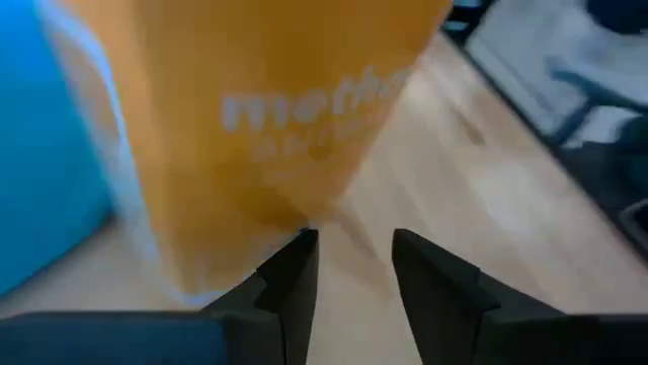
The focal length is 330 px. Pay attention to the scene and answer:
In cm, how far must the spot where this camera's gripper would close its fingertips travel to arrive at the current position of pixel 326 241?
6.5

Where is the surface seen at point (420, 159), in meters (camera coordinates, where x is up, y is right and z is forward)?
(0.019, 0.068, 0.238)

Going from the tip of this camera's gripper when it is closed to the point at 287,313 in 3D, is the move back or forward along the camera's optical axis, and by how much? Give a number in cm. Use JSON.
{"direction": "back", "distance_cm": 5.0}

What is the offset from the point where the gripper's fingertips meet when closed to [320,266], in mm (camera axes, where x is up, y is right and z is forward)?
(-21, -13, 53)

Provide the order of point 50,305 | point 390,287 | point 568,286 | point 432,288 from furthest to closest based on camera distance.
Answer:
point 568,286 → point 390,287 → point 50,305 → point 432,288

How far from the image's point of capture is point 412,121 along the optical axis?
0.868ft

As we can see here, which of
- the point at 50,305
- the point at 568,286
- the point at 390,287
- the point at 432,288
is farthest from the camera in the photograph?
the point at 568,286

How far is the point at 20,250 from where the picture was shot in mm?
114

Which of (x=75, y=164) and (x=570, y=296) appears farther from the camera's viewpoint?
(x=570, y=296)

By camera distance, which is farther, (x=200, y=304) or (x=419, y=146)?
(x=419, y=146)

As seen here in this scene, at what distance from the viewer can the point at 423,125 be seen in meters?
0.266

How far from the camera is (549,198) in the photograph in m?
0.256

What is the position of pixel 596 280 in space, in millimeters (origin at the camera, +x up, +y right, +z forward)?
(-63, 179, 215)

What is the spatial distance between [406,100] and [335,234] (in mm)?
158

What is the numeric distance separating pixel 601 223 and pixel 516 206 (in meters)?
0.081

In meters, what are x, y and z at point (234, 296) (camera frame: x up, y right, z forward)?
(-0.021, -0.018, 0.062)

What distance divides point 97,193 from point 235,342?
13.1cm

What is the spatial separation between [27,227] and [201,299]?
0.216ft

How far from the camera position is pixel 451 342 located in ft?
0.224

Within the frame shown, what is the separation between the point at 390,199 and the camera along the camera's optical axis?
8.06 inches

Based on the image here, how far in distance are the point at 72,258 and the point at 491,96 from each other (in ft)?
1.182

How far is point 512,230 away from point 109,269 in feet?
0.761

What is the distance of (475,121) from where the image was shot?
0.294m

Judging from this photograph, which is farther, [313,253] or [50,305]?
[50,305]

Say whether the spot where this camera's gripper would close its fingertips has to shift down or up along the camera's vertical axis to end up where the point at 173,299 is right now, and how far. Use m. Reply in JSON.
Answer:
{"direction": "down", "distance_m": 0.028}

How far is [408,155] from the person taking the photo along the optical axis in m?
0.237

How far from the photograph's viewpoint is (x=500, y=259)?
7.92 inches
